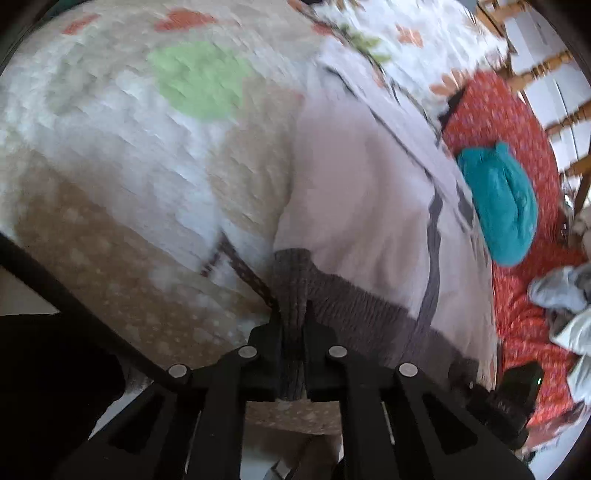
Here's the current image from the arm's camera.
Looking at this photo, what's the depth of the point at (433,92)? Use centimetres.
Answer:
37.3
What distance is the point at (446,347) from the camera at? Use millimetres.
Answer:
174
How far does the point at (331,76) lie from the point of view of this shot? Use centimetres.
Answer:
21.7
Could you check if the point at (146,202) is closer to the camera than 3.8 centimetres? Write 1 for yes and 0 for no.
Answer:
0
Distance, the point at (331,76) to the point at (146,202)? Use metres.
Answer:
0.256
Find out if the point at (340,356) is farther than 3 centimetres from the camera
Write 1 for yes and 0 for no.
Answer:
1
